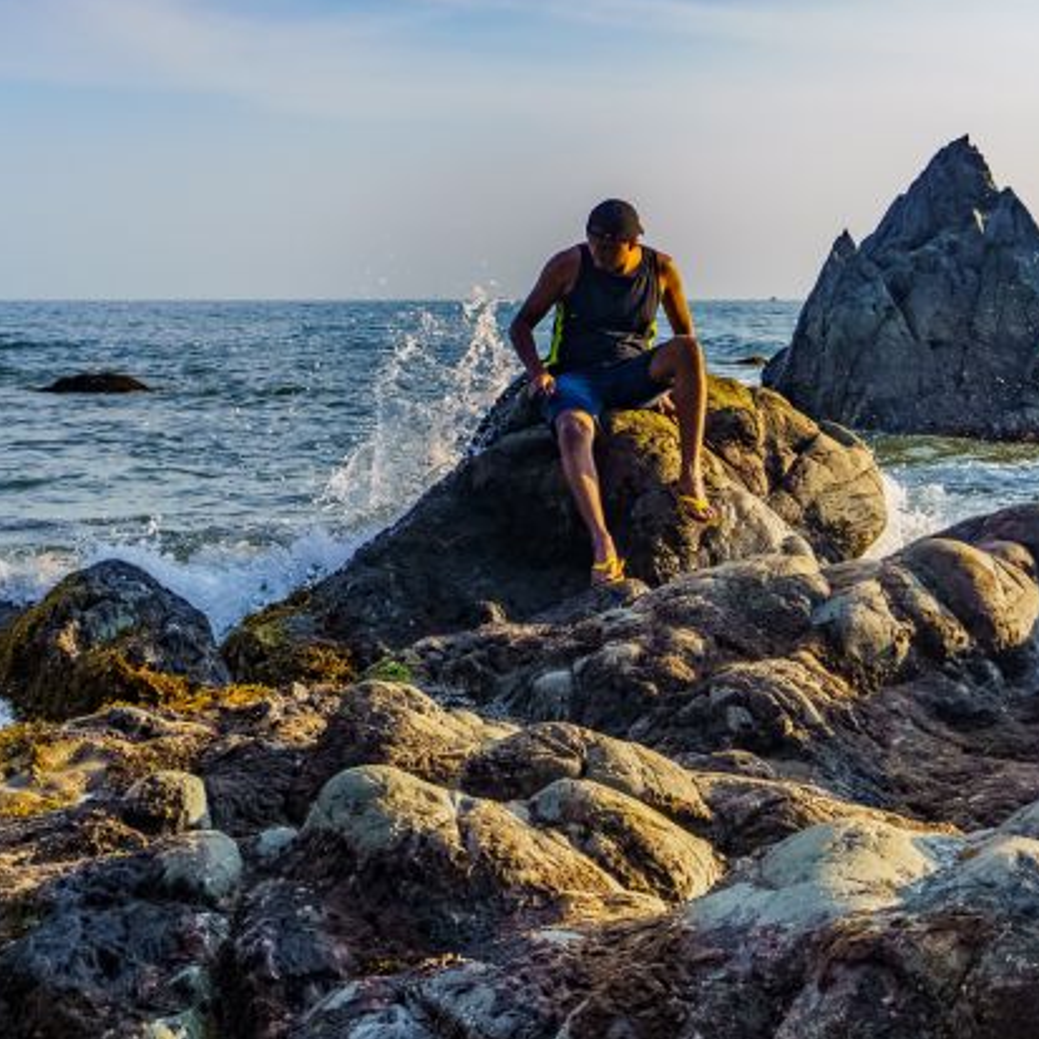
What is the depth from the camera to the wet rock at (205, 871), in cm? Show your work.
Edge pixels: (155, 866), (245, 866)
Physical size parallel to the image plane ~ 25.7 cm
Size in the image = 245 - 155 = 90 px
Focal length ~ 1460 px
Depth = focal length * physical size / size in the image = 1460 * 25.7 / 90 = 416.9 cm
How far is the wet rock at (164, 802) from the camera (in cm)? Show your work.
Edge pixels: (118, 803), (208, 803)
Physical size parallel to the image plane ~ 30.0 cm
Size in the image = 208 - 118 = 90 px
Depth = focal length * physical size / size in the image = 1460 * 30.0 / 90 = 486.7 cm
